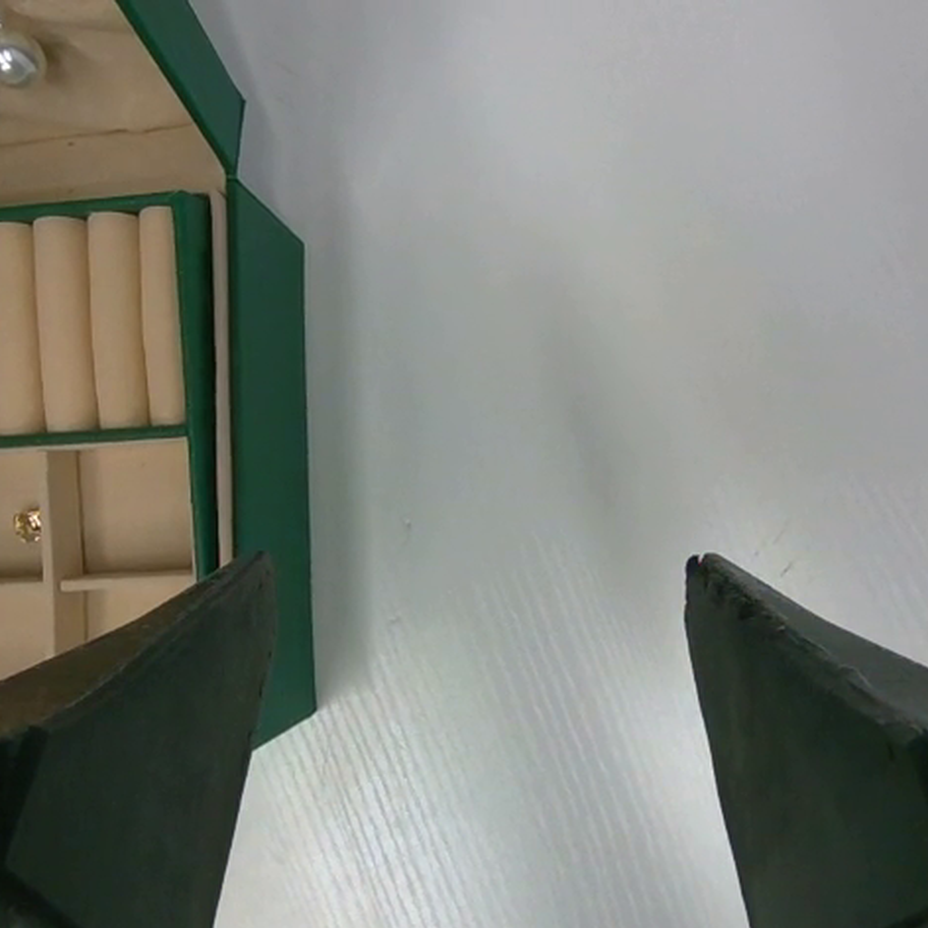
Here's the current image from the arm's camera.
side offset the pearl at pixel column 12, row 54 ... 123 mm to the left.
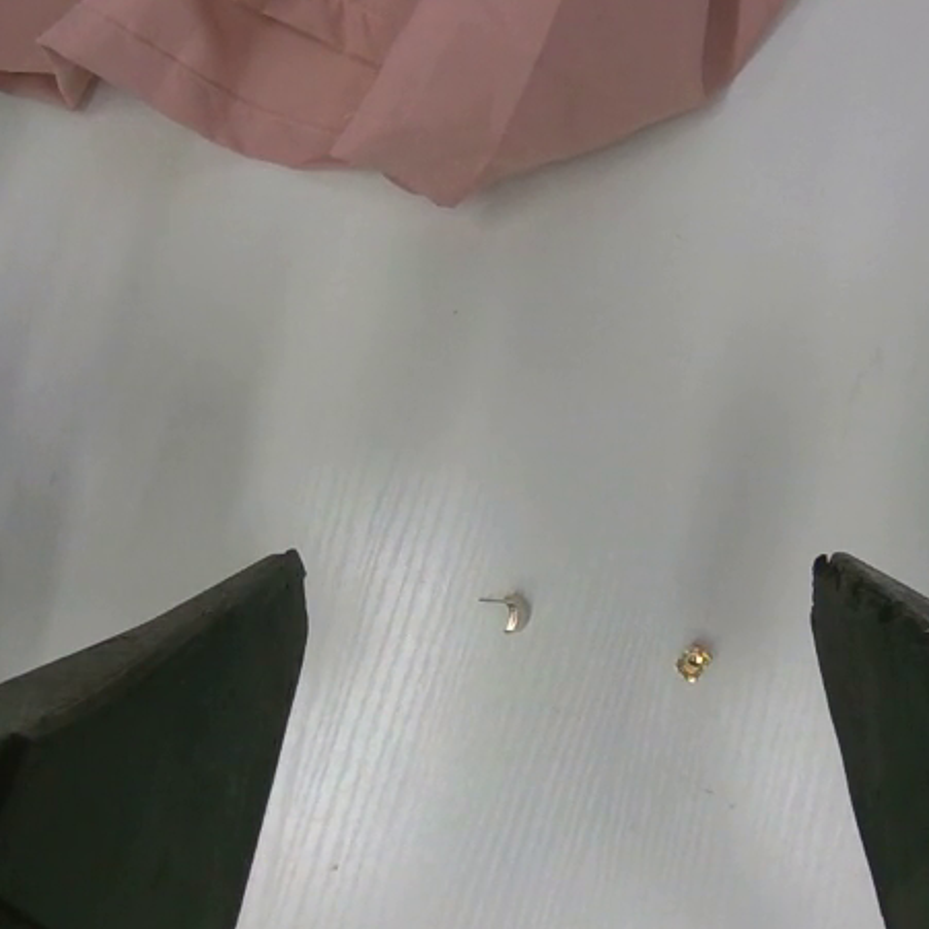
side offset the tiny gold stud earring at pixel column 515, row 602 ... 16 mm to the left.
